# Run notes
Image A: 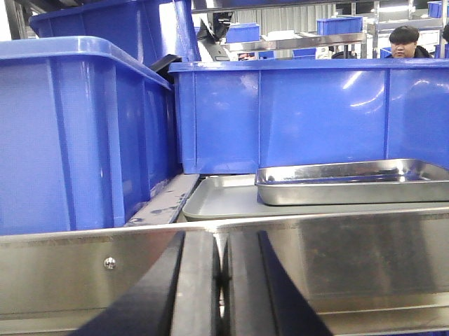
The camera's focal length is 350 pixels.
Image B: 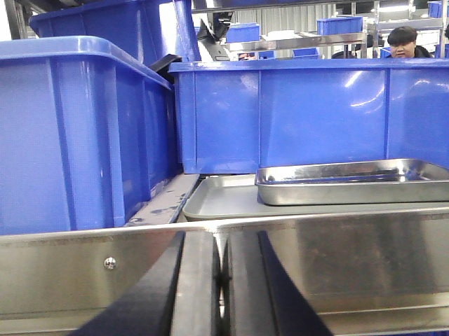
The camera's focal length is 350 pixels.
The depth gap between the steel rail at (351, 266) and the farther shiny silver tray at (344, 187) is 125 millimeters.
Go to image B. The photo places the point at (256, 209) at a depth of 403 millimeters.
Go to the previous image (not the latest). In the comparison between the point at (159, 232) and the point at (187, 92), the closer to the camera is the point at (159, 232).
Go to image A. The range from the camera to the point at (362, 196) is 390 millimeters.
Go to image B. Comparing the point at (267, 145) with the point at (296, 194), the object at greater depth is the point at (267, 145).
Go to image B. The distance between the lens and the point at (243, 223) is 269 millimeters.
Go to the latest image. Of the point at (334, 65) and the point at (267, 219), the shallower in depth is the point at (267, 219).
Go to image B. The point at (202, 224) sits 277 millimeters from the camera.
